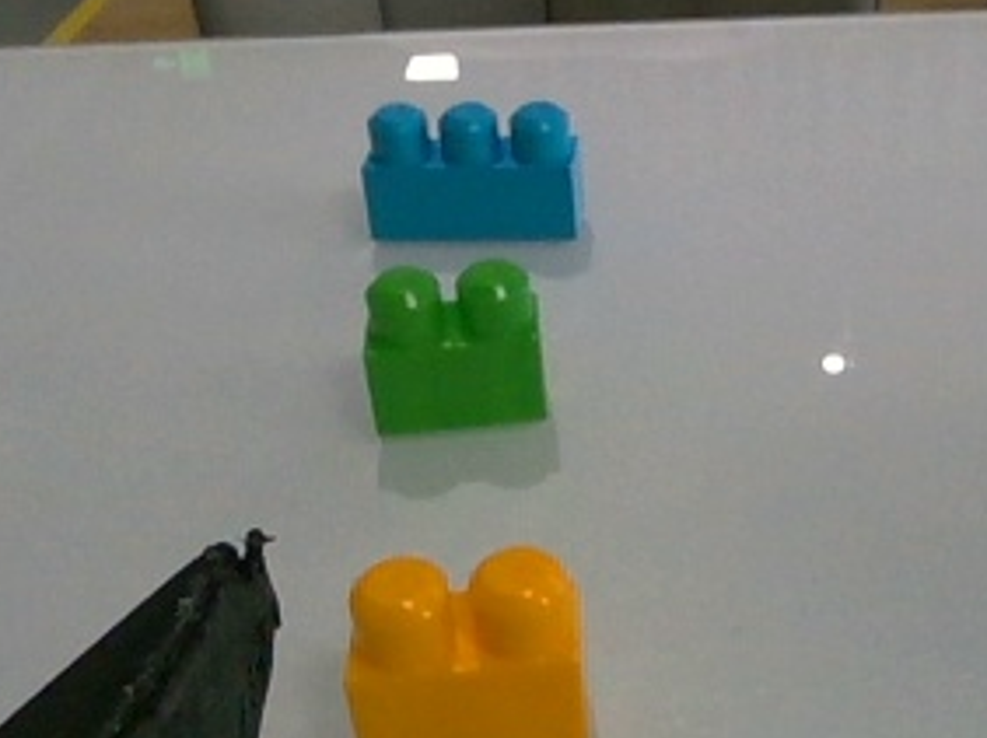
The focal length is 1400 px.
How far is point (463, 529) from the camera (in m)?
0.479
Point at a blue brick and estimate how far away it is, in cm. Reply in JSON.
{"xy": [470, 173], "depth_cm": 62.2}
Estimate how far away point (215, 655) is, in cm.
8.9
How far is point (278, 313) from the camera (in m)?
0.599
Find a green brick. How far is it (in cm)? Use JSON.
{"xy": [456, 351], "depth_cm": 50.3}
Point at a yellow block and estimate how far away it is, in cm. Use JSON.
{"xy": [463, 655], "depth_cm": 37.0}
